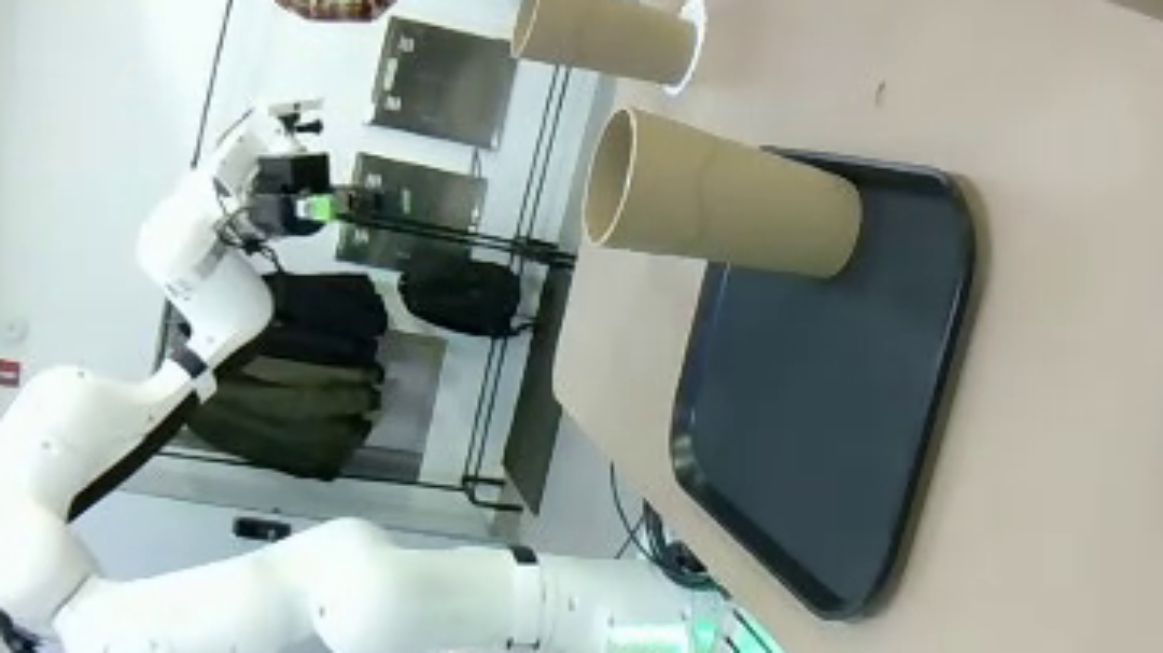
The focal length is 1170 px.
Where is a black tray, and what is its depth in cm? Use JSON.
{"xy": [815, 379], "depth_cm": 74.5}
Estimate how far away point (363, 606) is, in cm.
104.2
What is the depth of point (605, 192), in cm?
72.1
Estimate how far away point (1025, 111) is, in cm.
57.7
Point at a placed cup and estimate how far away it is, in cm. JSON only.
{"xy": [686, 192], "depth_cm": 66.0}
